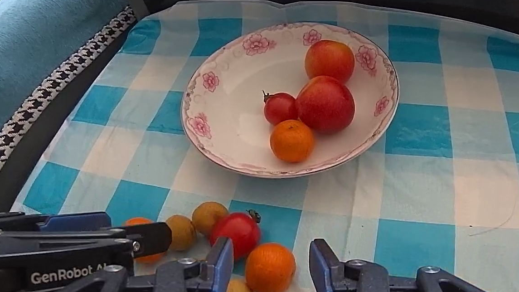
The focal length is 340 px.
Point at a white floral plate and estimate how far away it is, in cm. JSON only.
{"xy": [222, 105], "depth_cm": 30.8}
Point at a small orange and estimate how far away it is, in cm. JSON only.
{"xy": [293, 140], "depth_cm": 24.7}
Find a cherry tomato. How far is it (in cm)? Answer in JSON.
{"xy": [240, 228], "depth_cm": 22.0}
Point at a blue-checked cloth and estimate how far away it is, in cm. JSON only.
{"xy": [492, 178], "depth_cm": 21.9}
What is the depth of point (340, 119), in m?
0.247
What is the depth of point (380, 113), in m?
0.253
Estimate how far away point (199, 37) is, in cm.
39.2
